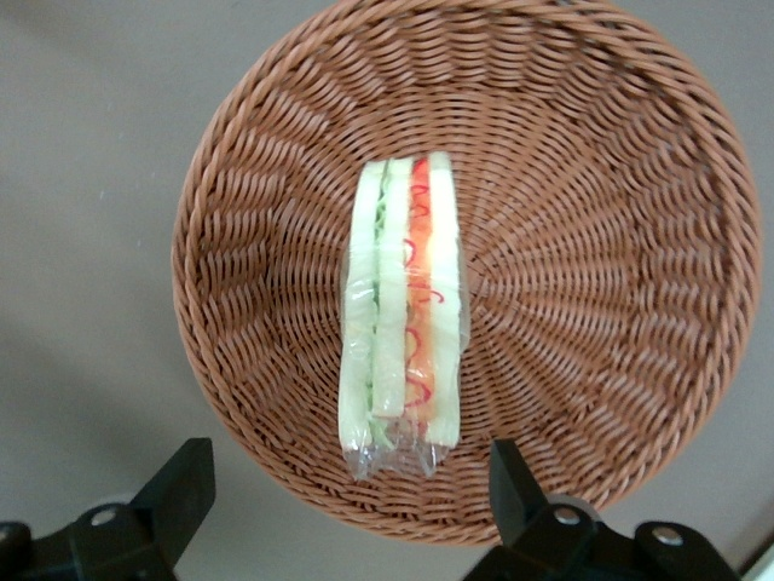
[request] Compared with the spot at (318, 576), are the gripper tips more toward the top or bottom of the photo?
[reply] top
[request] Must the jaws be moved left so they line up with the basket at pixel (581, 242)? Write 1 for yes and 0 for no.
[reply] 0
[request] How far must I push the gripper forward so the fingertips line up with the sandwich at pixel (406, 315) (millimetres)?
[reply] 37
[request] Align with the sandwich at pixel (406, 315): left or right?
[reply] right
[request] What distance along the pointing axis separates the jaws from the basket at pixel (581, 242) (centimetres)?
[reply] 11.2
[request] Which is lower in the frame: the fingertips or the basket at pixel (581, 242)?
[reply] the fingertips
